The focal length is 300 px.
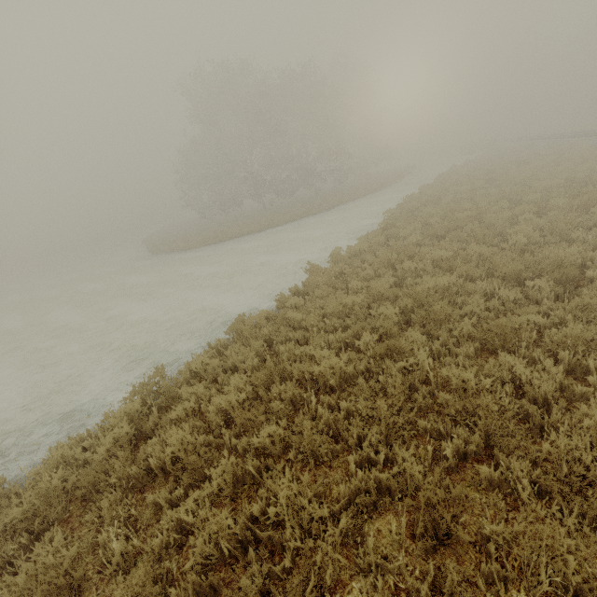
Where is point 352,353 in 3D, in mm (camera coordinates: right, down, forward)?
(984, 1001, 5477)

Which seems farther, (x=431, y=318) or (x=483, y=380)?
(x=431, y=318)

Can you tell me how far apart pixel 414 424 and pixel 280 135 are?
33.6 m

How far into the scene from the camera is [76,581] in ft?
10.3

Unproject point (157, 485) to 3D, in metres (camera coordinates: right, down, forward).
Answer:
(-2.04, 2.70, 4.31)

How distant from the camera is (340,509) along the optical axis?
329 cm

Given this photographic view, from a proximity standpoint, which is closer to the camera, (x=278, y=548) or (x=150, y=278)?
(x=278, y=548)

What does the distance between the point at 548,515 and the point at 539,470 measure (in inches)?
31.3

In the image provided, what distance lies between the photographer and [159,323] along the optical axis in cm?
1170

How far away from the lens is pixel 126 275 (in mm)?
22609

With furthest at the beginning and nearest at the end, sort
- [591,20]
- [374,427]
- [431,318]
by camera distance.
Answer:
[591,20], [431,318], [374,427]

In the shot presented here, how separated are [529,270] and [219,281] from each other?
12492 millimetres

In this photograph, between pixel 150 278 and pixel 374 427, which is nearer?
pixel 374 427

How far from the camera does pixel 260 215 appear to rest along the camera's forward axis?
32.5 metres

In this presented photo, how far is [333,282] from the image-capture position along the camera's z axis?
8859mm

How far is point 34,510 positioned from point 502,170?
91.3 feet

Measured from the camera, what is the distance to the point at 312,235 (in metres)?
20.0

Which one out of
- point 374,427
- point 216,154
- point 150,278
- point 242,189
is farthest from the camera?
point 242,189

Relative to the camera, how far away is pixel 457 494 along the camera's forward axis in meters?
2.83

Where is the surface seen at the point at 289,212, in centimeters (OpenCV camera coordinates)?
(-85, -832, 2877)

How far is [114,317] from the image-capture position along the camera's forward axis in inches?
543
